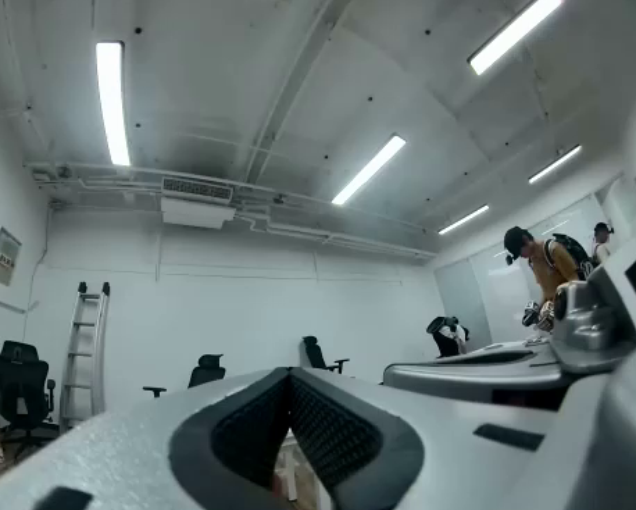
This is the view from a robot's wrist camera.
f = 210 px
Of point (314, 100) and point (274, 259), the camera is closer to point (314, 100).
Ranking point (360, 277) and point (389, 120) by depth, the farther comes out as point (360, 277).
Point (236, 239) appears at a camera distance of 3.33 m.
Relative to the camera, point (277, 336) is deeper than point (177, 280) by 0.48 m.
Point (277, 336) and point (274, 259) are 1.32 m apart.
